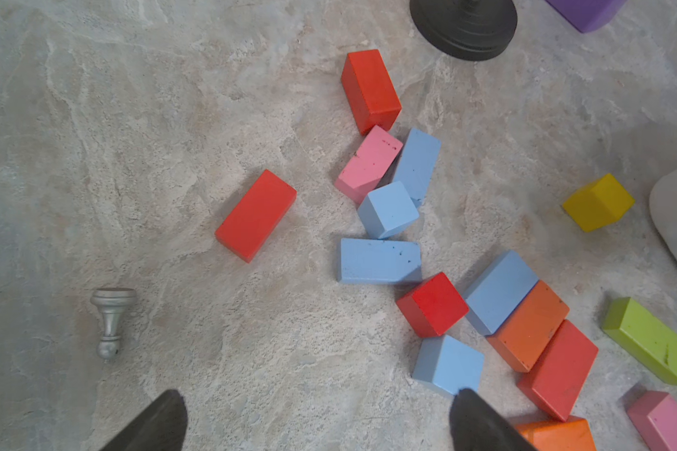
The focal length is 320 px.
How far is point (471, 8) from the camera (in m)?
0.322
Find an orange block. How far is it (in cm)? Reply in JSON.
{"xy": [521, 340], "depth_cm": 22.3}
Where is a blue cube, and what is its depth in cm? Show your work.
Pixel: (386, 211)
Edge pixels: (363, 224), (410, 198)
Apparent size = sqrt((410 - 363)**2 + (224 - 198)**2) = 54 px
True size ~ 3.8 cm
Depth = focal length * true size / apparent size = 320 * 3.8 / 54 = 22.5 cm
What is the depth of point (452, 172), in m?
0.277
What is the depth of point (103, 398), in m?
0.190
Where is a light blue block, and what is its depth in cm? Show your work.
Pixel: (508, 279)
Edge pixels: (470, 322), (525, 264)
Apparent size = sqrt((525 - 470)**2 + (322 - 264)**2) = 80 px
True size ~ 6.0 cm
Depth = focal length * true size / apparent size = 320 * 6.0 / 80 = 24.0 cm
